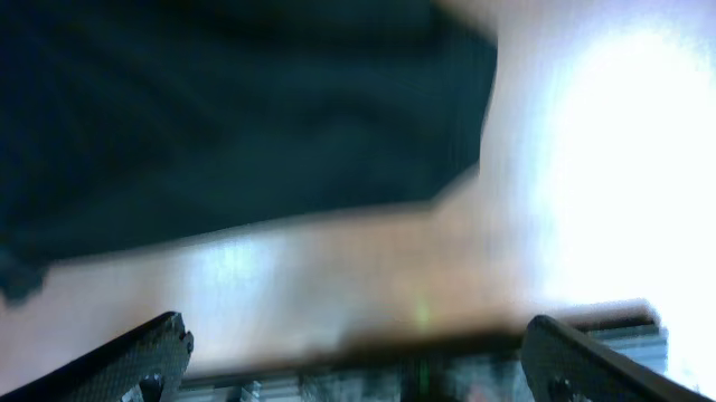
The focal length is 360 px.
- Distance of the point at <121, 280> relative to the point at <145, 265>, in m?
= 0.047
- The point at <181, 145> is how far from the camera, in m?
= 0.259
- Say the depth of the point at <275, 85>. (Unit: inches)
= 8.8
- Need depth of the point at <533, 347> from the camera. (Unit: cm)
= 9.0
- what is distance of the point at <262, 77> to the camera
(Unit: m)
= 0.222
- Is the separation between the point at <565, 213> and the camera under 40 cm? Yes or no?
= Yes.
